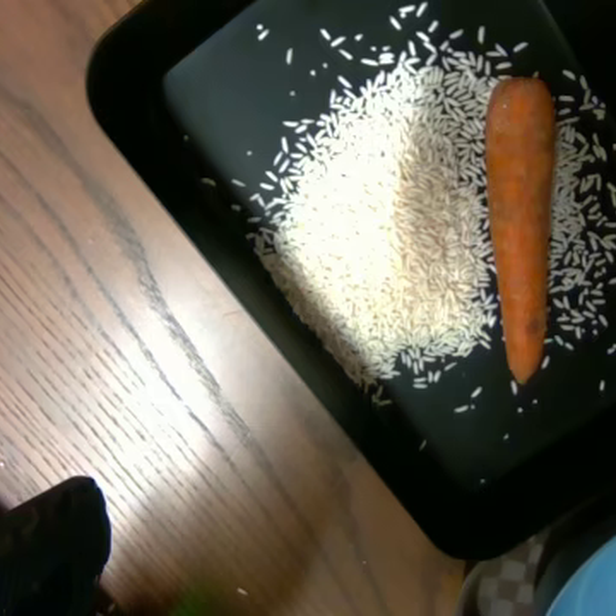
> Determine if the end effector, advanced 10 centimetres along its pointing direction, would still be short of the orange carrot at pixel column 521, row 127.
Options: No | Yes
Yes
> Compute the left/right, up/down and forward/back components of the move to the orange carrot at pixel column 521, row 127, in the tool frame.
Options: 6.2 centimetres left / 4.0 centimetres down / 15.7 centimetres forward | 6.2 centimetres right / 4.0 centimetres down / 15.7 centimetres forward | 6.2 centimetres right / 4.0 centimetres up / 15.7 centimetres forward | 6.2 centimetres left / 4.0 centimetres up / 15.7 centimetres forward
6.2 centimetres right / 4.0 centimetres up / 15.7 centimetres forward
